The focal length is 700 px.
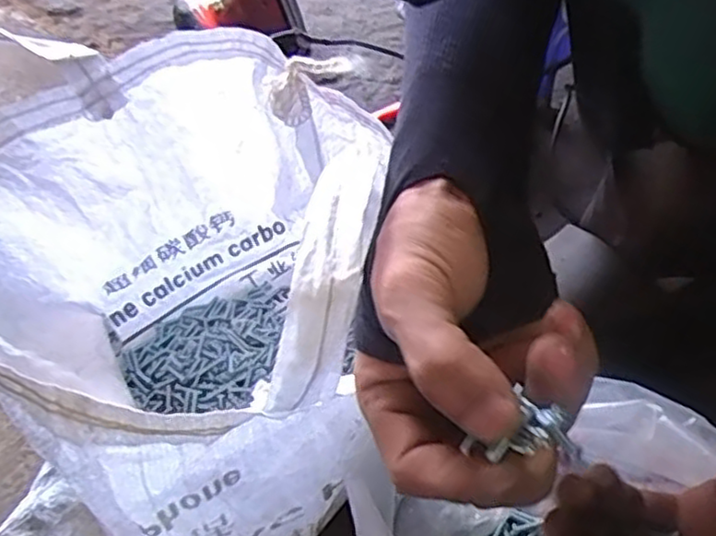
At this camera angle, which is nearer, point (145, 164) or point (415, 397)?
point (415, 397)

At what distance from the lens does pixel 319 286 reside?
0.757 ft

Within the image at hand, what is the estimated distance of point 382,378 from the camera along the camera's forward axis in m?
0.248

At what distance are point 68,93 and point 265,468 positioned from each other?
24.0 centimetres

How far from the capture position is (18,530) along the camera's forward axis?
42.8 cm

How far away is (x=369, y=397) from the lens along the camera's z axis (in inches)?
9.79

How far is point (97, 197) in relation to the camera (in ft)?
1.476

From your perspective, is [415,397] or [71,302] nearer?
[415,397]

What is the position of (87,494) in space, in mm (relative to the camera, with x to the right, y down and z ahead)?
(-118, 99, 302)

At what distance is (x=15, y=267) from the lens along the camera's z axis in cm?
45.0

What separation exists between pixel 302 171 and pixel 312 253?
0.238 meters

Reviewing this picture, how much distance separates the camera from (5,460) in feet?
1.611

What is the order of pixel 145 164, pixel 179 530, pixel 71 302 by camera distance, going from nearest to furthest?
1. pixel 179 530
2. pixel 145 164
3. pixel 71 302

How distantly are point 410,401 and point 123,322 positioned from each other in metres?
0.360

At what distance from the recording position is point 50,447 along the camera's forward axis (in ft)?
0.950

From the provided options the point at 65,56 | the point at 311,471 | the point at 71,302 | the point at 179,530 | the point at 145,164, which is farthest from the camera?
the point at 71,302

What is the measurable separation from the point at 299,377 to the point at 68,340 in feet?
0.866

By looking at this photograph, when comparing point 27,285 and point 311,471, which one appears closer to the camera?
point 311,471

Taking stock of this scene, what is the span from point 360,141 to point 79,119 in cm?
16.6

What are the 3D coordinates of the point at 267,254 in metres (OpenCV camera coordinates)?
(-0.075, -0.010, 0.583)

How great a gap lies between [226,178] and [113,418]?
0.284 meters

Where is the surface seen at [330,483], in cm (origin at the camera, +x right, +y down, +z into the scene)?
(-1.5, 11.6, 36.8)

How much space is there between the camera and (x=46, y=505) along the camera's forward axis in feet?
1.406
